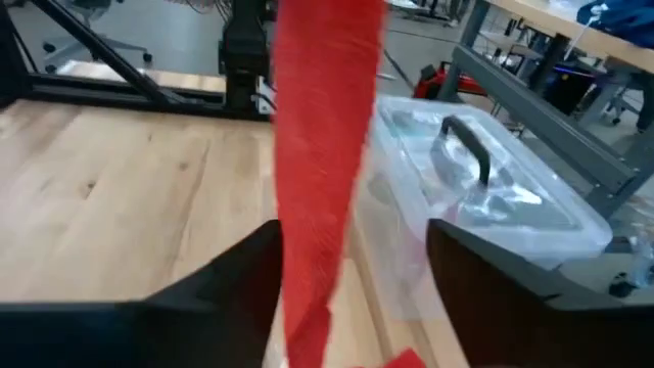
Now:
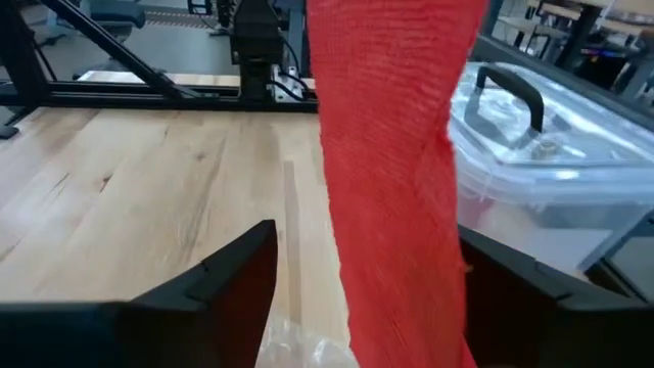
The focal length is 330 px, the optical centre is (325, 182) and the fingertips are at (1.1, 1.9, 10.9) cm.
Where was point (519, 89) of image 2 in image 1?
[472, 147]
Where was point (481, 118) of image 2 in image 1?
[444, 157]
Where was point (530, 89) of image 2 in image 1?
[480, 148]
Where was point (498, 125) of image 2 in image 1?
[455, 170]
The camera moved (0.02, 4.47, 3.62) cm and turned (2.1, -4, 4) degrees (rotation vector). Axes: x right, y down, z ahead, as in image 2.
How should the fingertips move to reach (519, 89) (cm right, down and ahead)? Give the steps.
Same point in image 1: (472, 147)
Lens distortion: small
With the camera's turn undone = (472, 147) rotated by (-2.1, 4, -4) degrees = (497, 147)
Disparity in y = 147 − 89 = 58 px
Pixels from centre = 147 − 182 = -35 px
Depth = (focal length × move down − pixels from centre × move ahead) / disparity = (330 × 4.47 − (-35) × 3.62) / 58 = (1475.1 − (-126.7)) / 58 = 1601.8 / 58 = 27.6 cm
Right of the camera ≈ 16.5 cm
Down from the camera ≈ -7.8 cm
Offset = (right, down, depth) − fingertips = (16.5, -7.8, 27.6) − (1.1, 1.9, 10.9) = (15.4, -9.7, 16.7) cm
Would closing now pinch that exact spot? no
